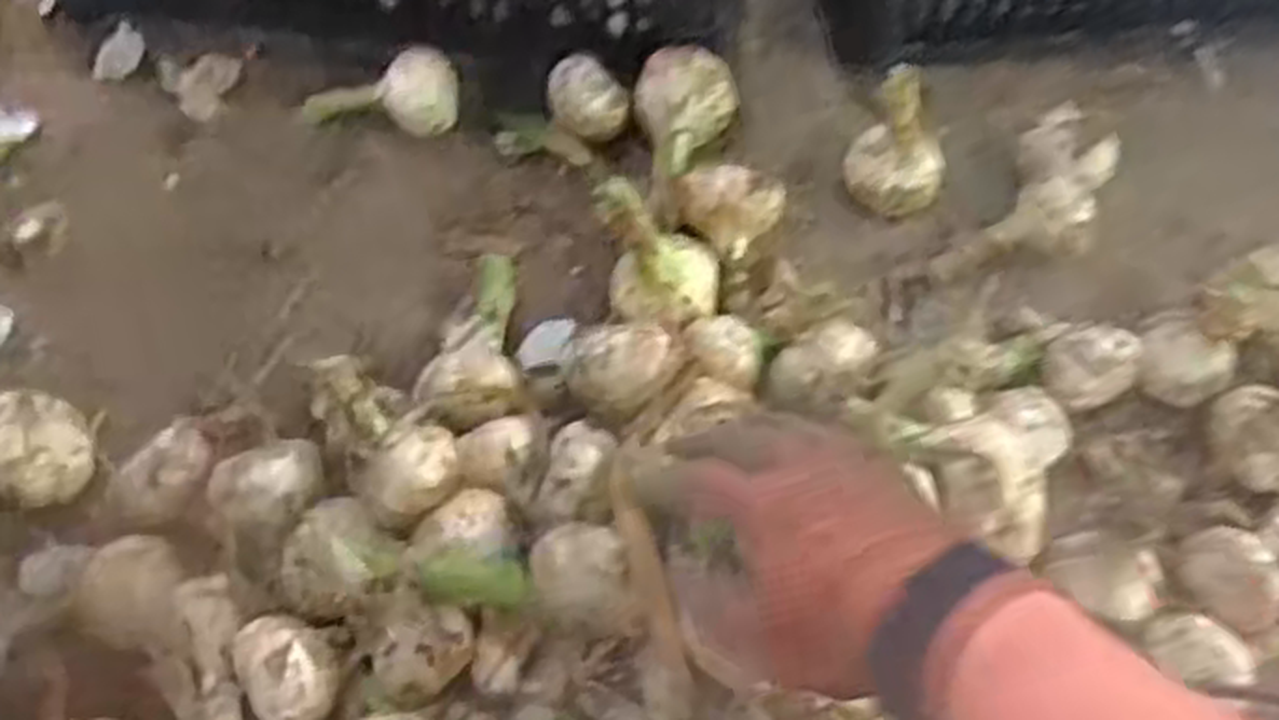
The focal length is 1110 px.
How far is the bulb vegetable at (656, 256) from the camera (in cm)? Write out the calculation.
Endpoints: (626, 177), (627, 320)
True span ≈ 7.5 cm
Apparent span = √((627 - 626)² + (320 - 177)²) = 143 px
Distance = focal length × true span / apparent span = 1110 × 7.5 / 143 = 58.2 cm
